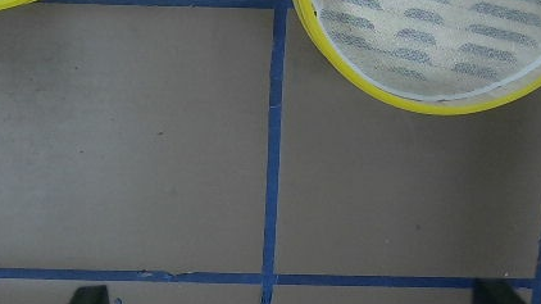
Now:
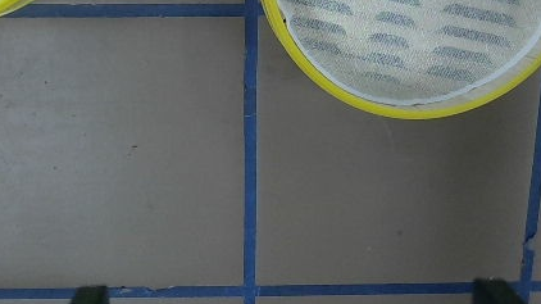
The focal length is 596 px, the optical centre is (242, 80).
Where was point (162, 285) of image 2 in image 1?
[182, 270]
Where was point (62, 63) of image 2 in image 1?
[92, 49]
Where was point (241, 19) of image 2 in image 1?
[271, 11]
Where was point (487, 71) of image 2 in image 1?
[513, 69]
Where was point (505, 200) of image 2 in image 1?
[524, 198]
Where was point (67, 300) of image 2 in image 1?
[89, 282]
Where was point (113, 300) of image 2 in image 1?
[133, 286]
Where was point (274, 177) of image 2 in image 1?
[297, 168]
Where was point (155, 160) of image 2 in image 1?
[180, 148]
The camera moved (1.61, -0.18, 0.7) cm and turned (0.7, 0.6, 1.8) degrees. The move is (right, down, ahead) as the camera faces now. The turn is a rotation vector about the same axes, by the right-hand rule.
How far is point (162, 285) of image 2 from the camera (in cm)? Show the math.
In image 1: (182, 270)
Lens distortion: small
Without the rotation = (182, 270) rotated by (-0.7, -0.6, -1.8) degrees = (182, 280)
Disparity in x = 182 - 162 = 20 px
Pixels from centre = 182 - 242 = -60 px
Depth = (focal length * move right - pixels from centre * move ahead) / disparity = (596 * 1.61 - (-60) * 0.7) / 20 = (959.56 - (-42)) / 20 = 1001.56 / 20 = 50.1 cm
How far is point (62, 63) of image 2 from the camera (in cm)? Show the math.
In image 1: (92, 49)
Lens distortion: small
Without the rotation = (92, 49) rotated by (-0.7, -0.6, -1.8) degrees = (85, 61)
Disparity in x = 85 - 62 = 23 px
Pixels from centre = 85 - 242 = -157 px
Depth = (focal length * move right - pixels from centre * move ahead) / disparity = (596 * 1.61 - (-157) * 0.7) / 23 = (959.56 - (-109.9)) / 23 = 1069.46 / 23 = 46.5 cm
